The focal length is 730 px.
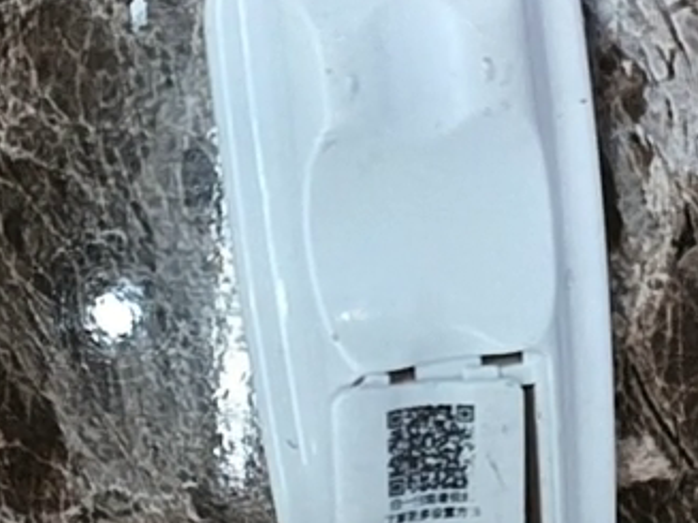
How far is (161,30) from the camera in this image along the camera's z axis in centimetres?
11.1

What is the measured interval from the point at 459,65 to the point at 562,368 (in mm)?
40

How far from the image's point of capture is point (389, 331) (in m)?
0.088

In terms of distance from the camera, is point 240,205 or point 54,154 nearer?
point 240,205

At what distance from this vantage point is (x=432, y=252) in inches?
3.41

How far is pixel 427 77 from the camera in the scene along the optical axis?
8.5 centimetres

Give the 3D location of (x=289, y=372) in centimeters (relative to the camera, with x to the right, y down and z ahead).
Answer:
(-0.7, 1.4, 9.1)

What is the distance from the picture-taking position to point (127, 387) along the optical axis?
12.2 cm

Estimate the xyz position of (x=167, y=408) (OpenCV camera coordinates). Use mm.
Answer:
(-31, 25, 122)

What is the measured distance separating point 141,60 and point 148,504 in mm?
78

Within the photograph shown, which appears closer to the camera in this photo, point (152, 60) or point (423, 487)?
point (423, 487)

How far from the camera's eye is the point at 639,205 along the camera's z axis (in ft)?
0.335

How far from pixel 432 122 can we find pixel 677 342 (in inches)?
2.10

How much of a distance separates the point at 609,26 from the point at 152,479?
0.107 metres

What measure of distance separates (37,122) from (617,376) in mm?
105

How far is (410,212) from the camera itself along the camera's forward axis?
0.284 feet

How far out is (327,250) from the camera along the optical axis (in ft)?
0.288

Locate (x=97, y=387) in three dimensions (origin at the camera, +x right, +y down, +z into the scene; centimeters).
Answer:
(-4.5, 2.2, 12.4)

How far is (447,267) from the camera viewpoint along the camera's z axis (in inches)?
3.41

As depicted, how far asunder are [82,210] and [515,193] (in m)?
0.073

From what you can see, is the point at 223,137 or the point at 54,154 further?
the point at 54,154
